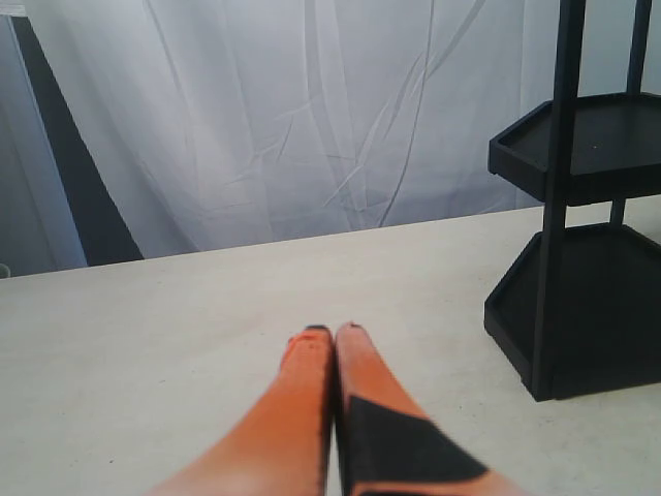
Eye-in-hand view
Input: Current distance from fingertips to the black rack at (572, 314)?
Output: 39.7 centimetres
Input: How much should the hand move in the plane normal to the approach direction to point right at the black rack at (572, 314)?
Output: 21.3 centimetres to the right / 16.0 centimetres down
